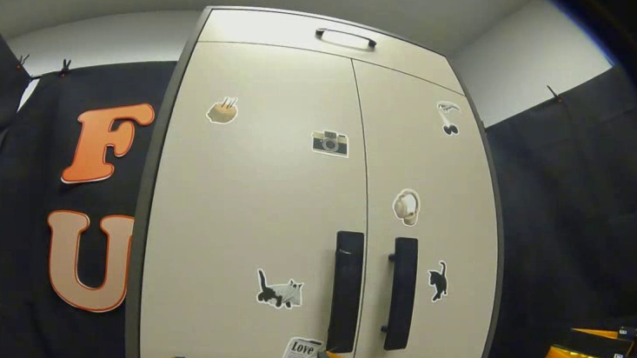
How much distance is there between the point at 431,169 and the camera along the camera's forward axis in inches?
15.36

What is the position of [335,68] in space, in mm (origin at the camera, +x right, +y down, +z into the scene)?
(39, -212, 438)

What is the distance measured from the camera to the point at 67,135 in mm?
635

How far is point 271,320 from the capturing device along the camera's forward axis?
259 mm

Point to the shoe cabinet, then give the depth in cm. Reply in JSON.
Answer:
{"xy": [304, 262], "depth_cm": 29.4}

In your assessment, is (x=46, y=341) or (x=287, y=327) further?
(x=46, y=341)

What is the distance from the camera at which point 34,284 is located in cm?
44.4

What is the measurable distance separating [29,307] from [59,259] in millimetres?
243

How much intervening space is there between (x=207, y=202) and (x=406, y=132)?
0.988 ft

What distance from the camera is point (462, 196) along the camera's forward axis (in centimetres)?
39.6

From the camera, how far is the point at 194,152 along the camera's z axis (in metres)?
0.309

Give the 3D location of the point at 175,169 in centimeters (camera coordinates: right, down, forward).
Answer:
(-16.3, -1.9, 29.4)

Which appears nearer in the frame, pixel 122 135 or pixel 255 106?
pixel 255 106

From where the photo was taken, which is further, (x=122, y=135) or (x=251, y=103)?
(x=122, y=135)

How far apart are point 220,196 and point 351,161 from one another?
0.173 metres

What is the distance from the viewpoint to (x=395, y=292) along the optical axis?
28.7 centimetres

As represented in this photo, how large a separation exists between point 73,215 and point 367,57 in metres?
0.872

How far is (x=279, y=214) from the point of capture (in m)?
0.307
